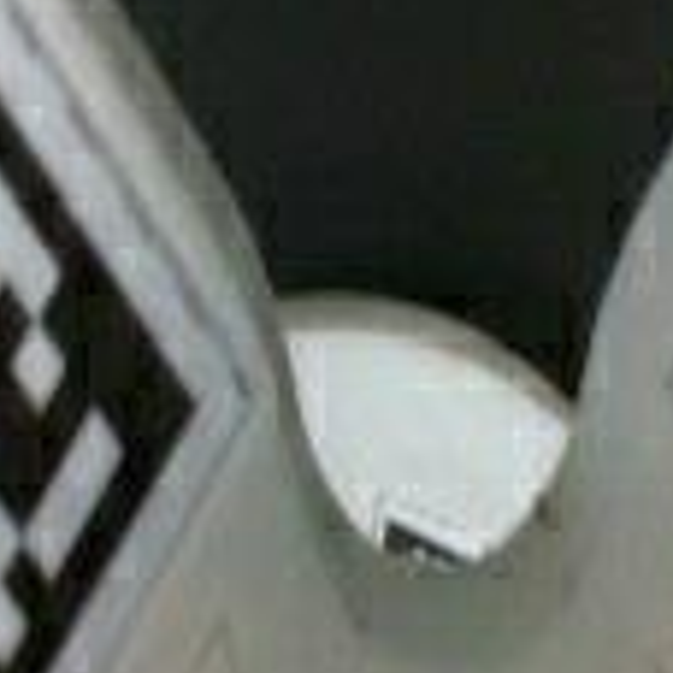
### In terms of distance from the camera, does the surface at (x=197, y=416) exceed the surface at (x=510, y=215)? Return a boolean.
False

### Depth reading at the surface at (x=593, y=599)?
6.7 centimeters

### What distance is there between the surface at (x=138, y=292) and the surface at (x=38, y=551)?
1.3 centimeters

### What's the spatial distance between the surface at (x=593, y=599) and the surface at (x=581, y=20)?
13.8 centimeters

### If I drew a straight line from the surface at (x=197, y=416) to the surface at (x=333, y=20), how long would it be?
13.5 centimeters

